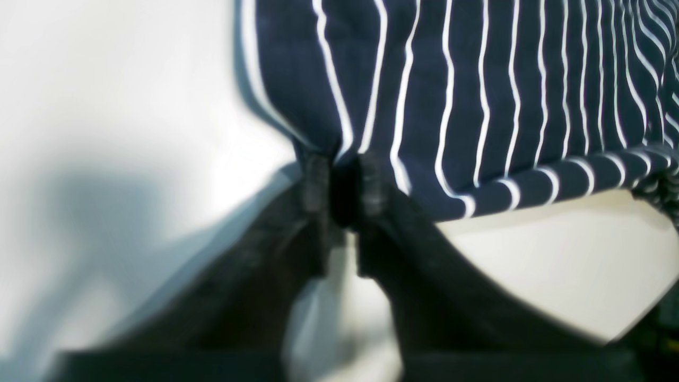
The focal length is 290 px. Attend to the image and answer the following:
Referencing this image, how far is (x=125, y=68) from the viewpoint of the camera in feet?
0.297

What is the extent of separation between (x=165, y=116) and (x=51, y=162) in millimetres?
33

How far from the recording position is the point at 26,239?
0.080m

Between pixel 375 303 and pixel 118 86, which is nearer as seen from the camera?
pixel 118 86

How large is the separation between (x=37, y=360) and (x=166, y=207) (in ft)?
0.181

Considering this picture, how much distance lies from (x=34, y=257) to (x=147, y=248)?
0.091 feet

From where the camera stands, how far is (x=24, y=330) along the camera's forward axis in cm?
8.0

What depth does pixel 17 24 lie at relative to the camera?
77 mm

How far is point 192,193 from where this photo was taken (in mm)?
99

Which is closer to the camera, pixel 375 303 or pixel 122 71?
pixel 122 71

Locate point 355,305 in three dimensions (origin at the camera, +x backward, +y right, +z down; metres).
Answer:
(-0.126, 0.005, 0.049)

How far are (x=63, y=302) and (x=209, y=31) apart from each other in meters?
0.098

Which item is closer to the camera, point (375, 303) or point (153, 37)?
point (153, 37)

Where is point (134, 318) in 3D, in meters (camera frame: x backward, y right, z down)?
(-0.092, -0.068, 0.040)

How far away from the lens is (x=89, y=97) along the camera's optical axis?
0.087 meters

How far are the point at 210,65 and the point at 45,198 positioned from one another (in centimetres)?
6.4

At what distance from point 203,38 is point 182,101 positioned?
0.93 inches

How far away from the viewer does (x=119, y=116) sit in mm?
90

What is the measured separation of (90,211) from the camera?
8.7cm

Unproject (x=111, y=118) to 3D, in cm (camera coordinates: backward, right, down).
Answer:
(-8.9, -7.3, -2.4)

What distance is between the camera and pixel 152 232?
9.4 centimetres
